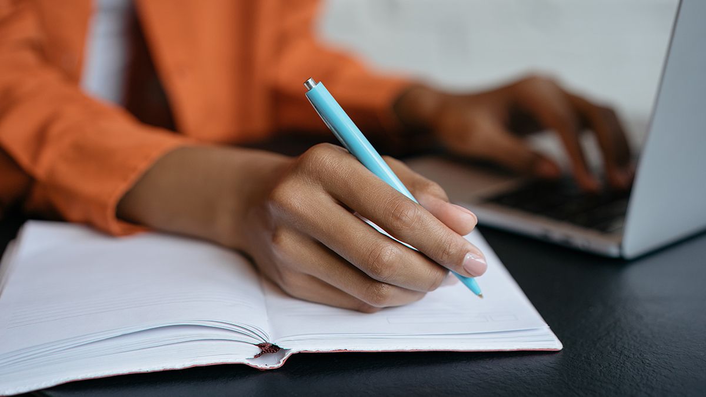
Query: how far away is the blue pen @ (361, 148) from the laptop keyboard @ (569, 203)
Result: About 9.0 inches.
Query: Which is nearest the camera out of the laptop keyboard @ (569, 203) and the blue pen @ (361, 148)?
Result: The blue pen.
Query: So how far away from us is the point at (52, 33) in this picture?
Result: About 31.0 inches.
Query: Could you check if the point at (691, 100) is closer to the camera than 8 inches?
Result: No.
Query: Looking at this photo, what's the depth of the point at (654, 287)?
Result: About 21.2 inches.
